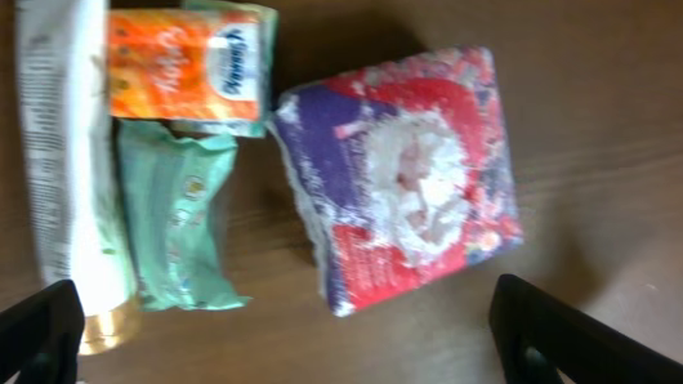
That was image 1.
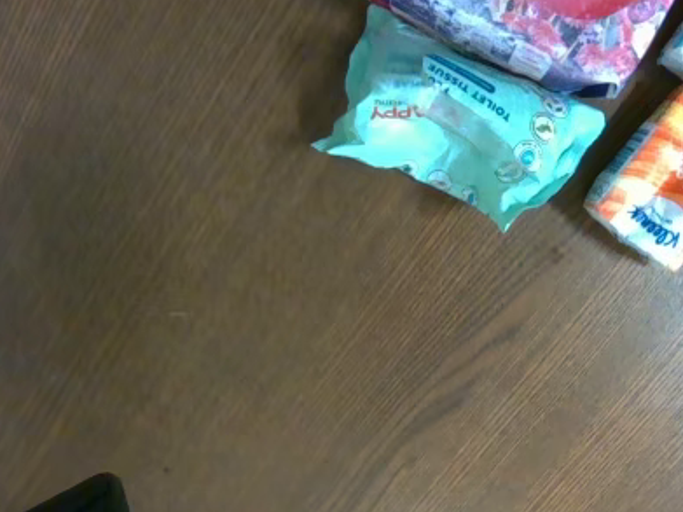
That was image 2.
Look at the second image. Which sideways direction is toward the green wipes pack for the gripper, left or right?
Right.
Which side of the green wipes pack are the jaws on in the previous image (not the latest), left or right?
Right.
